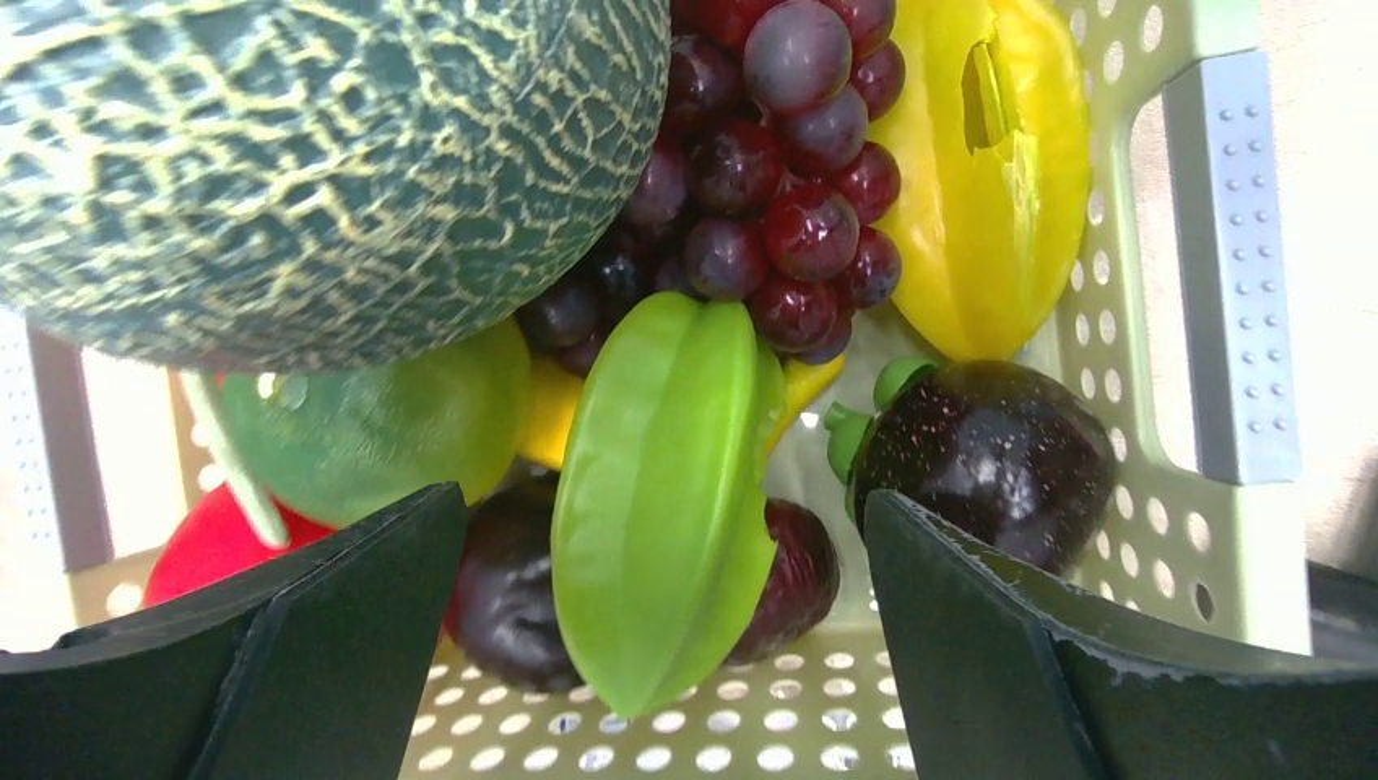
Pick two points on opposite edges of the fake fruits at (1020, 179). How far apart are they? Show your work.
Physical span ≈ 4.5 cm
Endpoints: (902, 179), (1089, 179)
Span in the image = 1089 − 902 = 187 px
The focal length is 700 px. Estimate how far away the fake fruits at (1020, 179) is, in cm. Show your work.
Distance from the camera = focal length × physical span / span in the image = 700 × 4.5 / 187 = 16.8 cm
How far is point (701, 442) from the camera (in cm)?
14.6
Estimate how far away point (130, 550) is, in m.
0.200
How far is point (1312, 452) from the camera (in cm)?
19.7
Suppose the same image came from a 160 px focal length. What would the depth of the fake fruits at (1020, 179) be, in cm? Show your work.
Distance from the camera = focal length × physical span / span in the image = 160 × 4.5 / 187 = 3.9 cm
